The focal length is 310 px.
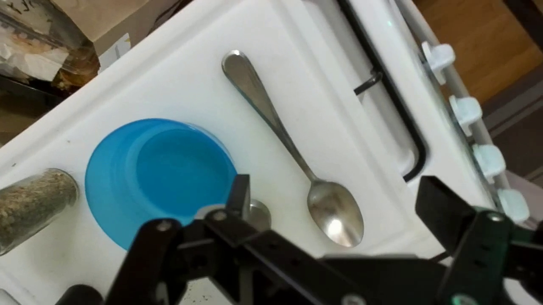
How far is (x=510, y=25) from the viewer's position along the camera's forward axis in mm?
1124

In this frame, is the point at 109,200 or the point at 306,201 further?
the point at 306,201

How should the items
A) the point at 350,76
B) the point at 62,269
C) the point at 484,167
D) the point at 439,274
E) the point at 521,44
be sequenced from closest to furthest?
1. the point at 439,274
2. the point at 350,76
3. the point at 62,269
4. the point at 484,167
5. the point at 521,44

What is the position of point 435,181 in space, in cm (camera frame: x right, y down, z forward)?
(7.6, 1.3, 14.5)

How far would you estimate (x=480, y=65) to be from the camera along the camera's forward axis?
46.41 inches

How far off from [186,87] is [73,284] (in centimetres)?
24.3

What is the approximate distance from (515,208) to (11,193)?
48.7cm

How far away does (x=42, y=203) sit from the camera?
24.7cm

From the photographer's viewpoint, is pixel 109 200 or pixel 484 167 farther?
pixel 484 167

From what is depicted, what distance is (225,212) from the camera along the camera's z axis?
4.62 inches

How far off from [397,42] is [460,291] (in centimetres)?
25.9

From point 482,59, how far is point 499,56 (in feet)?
0.200

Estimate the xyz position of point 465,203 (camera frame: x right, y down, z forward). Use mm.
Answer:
(78, 21, 127)

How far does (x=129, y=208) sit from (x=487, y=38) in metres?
1.344

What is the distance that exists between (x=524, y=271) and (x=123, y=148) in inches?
10.27

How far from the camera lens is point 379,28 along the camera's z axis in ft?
0.913

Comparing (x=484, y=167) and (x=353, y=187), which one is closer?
(x=353, y=187)

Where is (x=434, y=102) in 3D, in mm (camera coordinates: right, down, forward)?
(158, -50, 305)

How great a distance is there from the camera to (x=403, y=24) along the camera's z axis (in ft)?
1.013

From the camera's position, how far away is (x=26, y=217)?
0.762ft

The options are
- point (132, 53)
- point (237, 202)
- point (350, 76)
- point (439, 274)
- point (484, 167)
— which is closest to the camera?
point (439, 274)

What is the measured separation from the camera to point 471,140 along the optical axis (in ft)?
1.220

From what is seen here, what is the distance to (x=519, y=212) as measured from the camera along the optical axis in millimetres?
352
